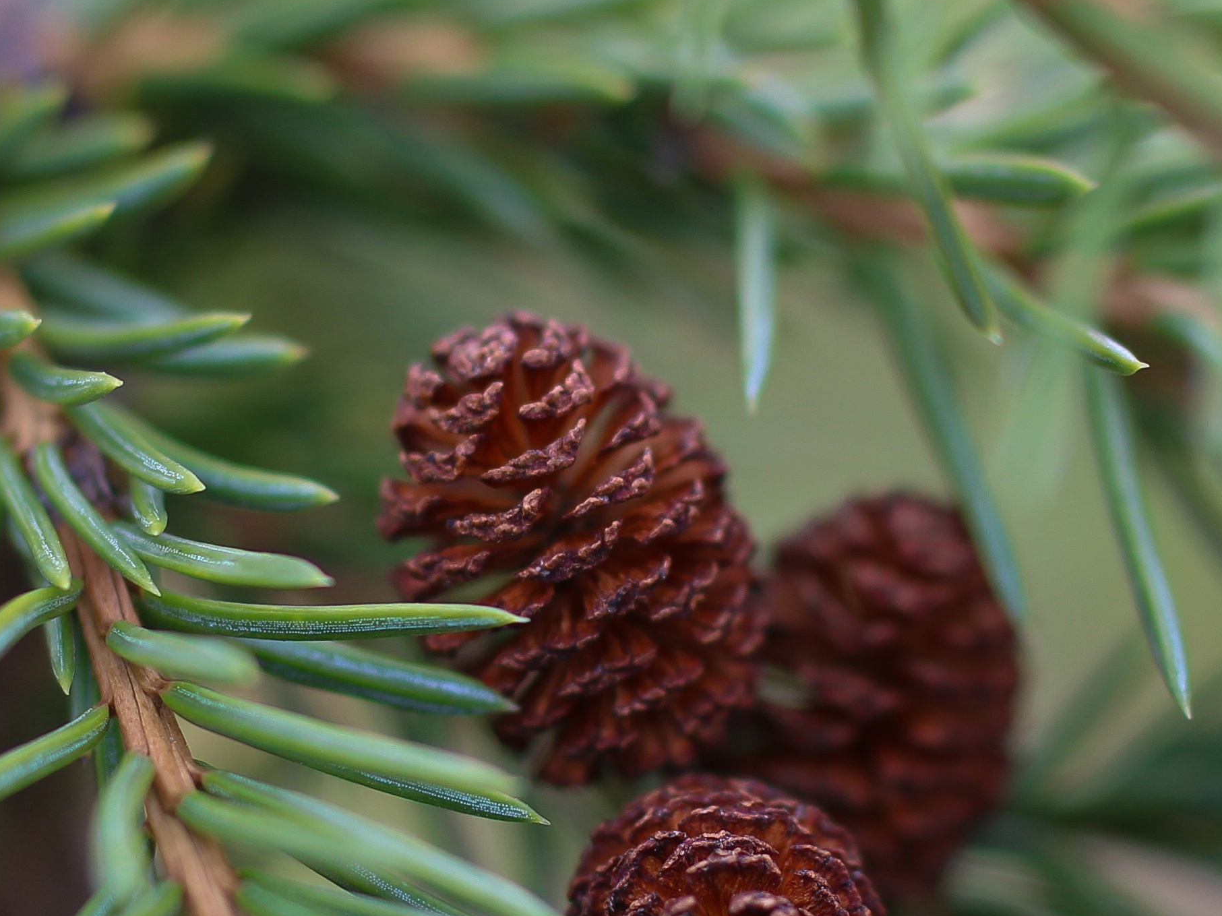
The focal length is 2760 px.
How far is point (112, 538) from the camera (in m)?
0.106
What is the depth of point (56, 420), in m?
0.116
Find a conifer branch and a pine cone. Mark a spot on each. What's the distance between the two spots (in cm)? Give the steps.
Conifer branch: pixel (168, 832), depth ≈ 10.1 cm
Pine cone: pixel (577, 545), depth ≈ 11.3 cm
Offset across the image ≈ 1.8 cm
Depth offset = 11.3 - 10.1 = 1.2 cm
Total distance = sqrt(offset across the image^2 + depth offset^2) = sqrt(1.8^2 + 1.2^2) = 2.2 cm
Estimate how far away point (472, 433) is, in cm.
11.5
